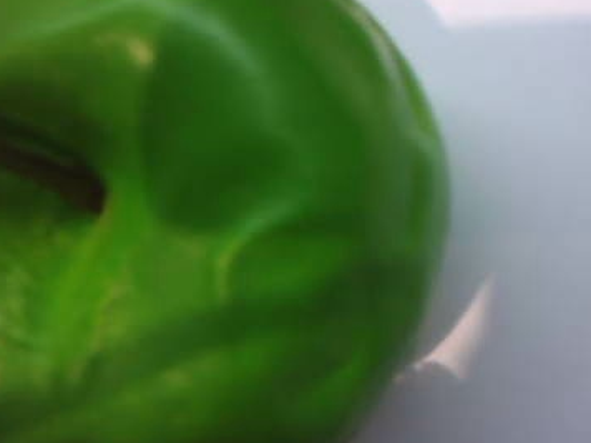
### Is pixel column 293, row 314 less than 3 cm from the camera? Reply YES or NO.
NO

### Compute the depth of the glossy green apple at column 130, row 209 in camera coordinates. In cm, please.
6.9

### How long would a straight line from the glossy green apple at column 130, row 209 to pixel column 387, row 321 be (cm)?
3.0

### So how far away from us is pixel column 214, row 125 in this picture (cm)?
6.8

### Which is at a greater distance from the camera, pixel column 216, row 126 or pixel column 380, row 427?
pixel column 380, row 427

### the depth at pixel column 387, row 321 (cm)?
8.1

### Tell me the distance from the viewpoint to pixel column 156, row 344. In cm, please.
6.7

